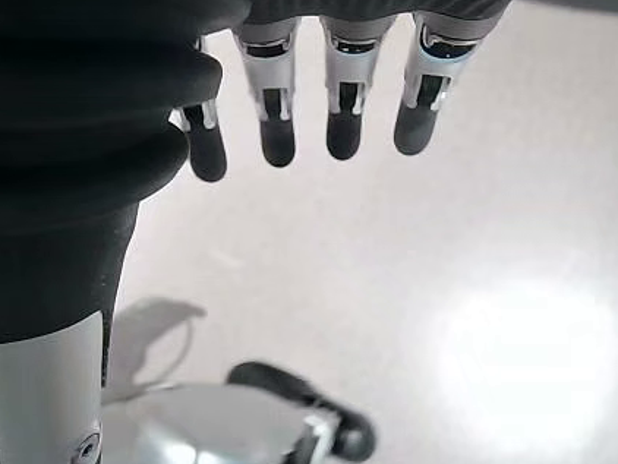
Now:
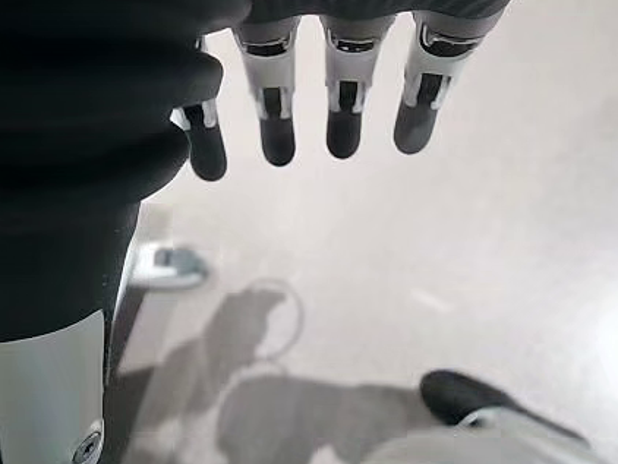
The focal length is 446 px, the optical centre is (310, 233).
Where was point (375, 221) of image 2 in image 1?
[200, 228]
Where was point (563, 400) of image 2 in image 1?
[368, 401]
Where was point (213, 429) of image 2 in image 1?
out of view
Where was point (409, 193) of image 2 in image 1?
[235, 200]
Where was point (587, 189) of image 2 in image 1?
[394, 201]
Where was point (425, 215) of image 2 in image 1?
[250, 223]
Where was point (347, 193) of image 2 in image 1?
[173, 198]
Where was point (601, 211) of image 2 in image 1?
[404, 221]
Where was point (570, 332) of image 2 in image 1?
[376, 335]
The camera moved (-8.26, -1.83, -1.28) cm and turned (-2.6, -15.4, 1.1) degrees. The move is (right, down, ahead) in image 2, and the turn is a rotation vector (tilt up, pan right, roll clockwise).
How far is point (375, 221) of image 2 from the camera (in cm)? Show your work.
In image 1: (200, 228)
Lens distortion: small
With the camera's turn undone = (200, 228) rotated by (2.6, 15.4, -1.1) degrees = (322, 209)
Disparity in x = 322 − 375 = -53 px
Pixels from centre = 322 − 310 = 12 px
Depth = (focal length × move right − pixels from centre × move ahead) ÷ disparity = (446 × (-8.26) − 12 × (-1.28)) ÷ (-53) = (-3683.96 − (-15.36)) ÷ (-53) = -3668.6 ÷ (-53) = 69.2 cm
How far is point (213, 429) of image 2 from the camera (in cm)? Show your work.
In image 1: out of view, so can't triangulate
Estimated depth ≈ 73.0 cm
